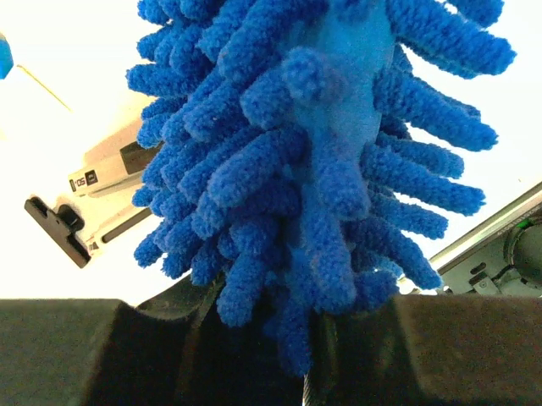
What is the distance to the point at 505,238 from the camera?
313 millimetres

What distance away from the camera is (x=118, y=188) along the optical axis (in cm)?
36.5

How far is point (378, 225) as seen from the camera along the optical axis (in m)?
0.08

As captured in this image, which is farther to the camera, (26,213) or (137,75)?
(26,213)

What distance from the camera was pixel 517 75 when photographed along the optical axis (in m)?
0.30

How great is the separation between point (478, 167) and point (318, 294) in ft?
1.03

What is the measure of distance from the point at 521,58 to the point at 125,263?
449 mm

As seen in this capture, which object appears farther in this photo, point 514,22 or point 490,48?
point 514,22

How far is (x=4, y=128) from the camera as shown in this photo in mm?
380

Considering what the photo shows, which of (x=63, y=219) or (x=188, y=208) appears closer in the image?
(x=188, y=208)

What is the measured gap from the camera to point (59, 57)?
360mm

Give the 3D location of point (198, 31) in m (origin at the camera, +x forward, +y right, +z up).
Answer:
(0.078, -0.017, 0.040)

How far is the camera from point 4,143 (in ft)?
1.26

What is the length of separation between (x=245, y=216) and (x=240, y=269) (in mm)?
12

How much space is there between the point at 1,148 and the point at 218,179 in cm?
44.7

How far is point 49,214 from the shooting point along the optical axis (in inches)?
14.37

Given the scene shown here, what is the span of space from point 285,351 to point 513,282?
33.4cm

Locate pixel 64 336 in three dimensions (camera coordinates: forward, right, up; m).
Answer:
(0.032, -0.020, -0.013)

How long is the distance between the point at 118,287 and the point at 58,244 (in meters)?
0.09

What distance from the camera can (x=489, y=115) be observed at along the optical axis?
0.31m

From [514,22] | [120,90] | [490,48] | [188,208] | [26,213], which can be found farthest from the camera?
[26,213]

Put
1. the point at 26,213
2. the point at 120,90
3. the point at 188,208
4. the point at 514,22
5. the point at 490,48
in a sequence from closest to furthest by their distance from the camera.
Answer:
1. the point at 490,48
2. the point at 188,208
3. the point at 514,22
4. the point at 120,90
5. the point at 26,213

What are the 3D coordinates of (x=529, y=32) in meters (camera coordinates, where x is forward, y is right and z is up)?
(0.294, 0.230, 0.152)
